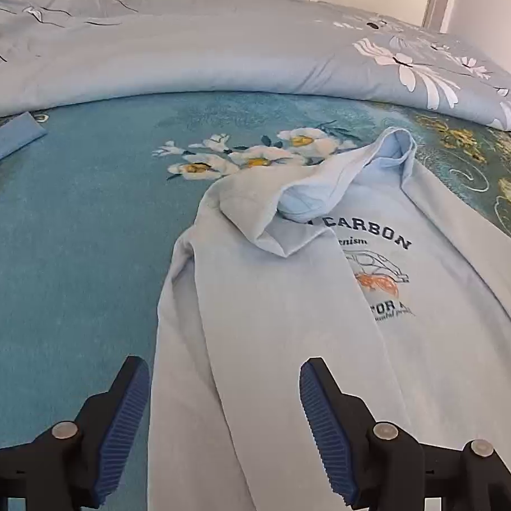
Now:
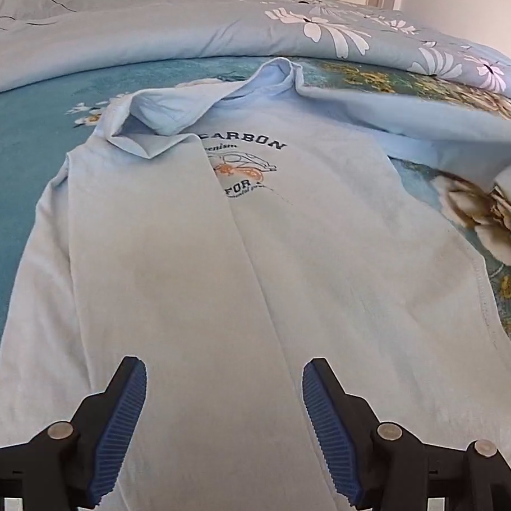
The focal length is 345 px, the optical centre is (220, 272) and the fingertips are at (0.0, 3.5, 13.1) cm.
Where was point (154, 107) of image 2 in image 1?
[295, 195]
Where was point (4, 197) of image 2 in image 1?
[95, 276]
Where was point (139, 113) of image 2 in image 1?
[279, 204]
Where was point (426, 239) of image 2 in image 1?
out of view
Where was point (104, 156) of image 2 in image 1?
[232, 248]
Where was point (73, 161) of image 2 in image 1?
[199, 254]
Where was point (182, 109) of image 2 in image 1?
[321, 198]
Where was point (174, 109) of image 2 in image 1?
[314, 198]
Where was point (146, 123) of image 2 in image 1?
[281, 211]
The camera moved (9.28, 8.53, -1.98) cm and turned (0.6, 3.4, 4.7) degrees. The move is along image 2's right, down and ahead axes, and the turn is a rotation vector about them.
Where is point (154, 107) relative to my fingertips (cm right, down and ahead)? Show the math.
In image 1: (295, 195)
Lens distortion: too large to triangulate
Estimated depth ≈ 28.3 cm
Right of the camera ≈ -6.0 cm
Down from the camera ≈ -15.0 cm
From the fingertips = (right, down, depth) - fingertips = (-6.0, -15.0, 28.3) - (0.0, 3.5, 13.1) = (-6.0, -18.5, 15.2) cm
Between the fingers? no
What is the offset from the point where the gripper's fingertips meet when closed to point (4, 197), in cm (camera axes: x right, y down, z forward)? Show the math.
In image 1: (95, 276)
Lens distortion: too large to triangulate
Estimated depth ≈ 27.0 cm
Right of the camera ≈ -20.1 cm
Down from the camera ≈ -7.0 cm
From the fingertips = (right, down, depth) - fingertips = (-20.1, -7.0, 27.0) - (0.0, 3.5, 13.1) = (-20.1, -10.5, 13.9) cm
Between the fingers? no
